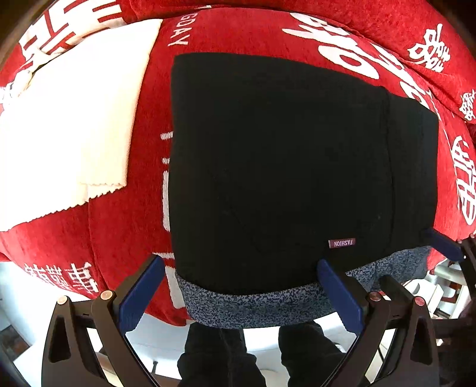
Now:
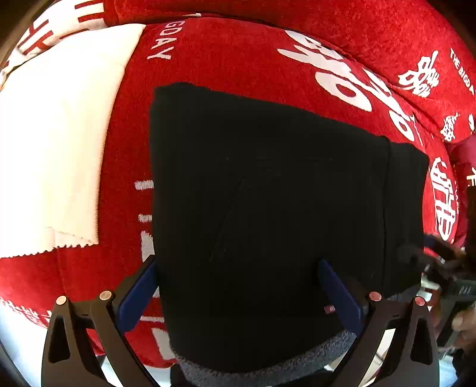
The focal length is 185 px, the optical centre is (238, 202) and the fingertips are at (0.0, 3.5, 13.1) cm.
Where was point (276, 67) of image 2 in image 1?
[281, 44]
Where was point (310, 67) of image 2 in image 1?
[313, 42]
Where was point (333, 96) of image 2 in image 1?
[335, 64]
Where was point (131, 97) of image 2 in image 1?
[156, 75]
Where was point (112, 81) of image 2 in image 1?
[140, 65]
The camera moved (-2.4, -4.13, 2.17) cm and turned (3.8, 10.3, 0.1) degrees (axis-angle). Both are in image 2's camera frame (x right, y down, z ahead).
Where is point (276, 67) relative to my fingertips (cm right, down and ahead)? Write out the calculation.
Same point in image 1: (281, 44)
Lens distortion: too large to triangulate
Depth ~ 18.6 cm
Right of the camera ~ 4.9 cm
Down from the camera ~ -17.2 cm
Offset = (right, down, depth) - fingertips = (4.9, -17.2, 18.6) - (0.0, 3.5, 13.1) = (4.9, -20.7, 5.5) cm
Is that point where the fingertips would close? no
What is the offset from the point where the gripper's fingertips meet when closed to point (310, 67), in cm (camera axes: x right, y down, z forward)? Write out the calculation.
Same point in image 1: (313, 42)
Lens distortion: too large to triangulate
Depth ~ 20.2 cm
Right of the camera ~ 10.5 cm
Down from the camera ~ -19.8 cm
Offset = (right, down, depth) - fingertips = (10.5, -19.8, 20.2) - (0.0, 3.5, 13.1) = (10.5, -23.3, 7.1) cm
Is that point where the fingertips would close? no
